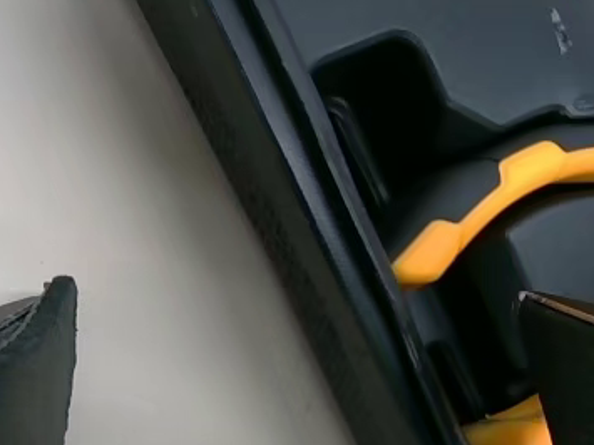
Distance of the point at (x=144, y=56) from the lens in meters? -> Approximately 0.110 m.
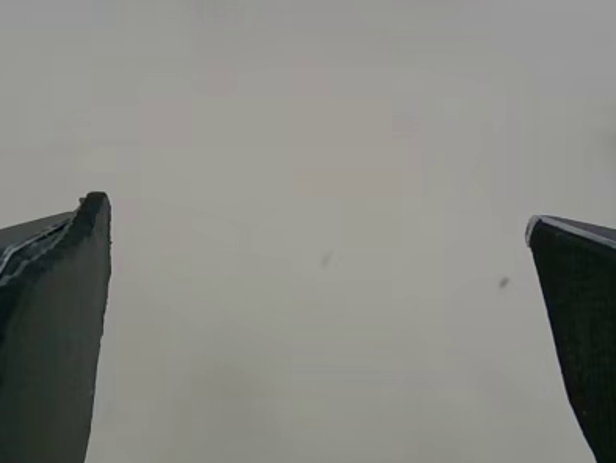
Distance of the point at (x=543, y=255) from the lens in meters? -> Approximately 0.097 m.
